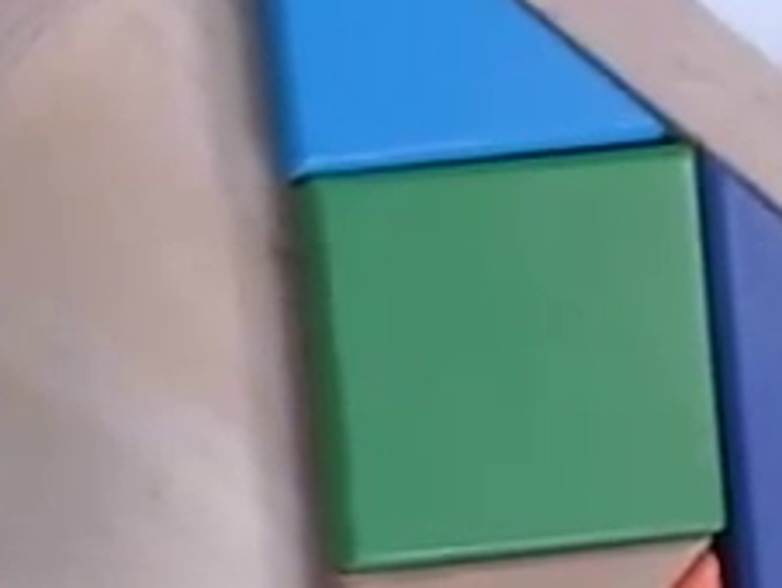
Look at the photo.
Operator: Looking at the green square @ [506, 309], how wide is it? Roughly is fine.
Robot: 4 centimeters.
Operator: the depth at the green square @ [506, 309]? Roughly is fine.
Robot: 14 centimeters.
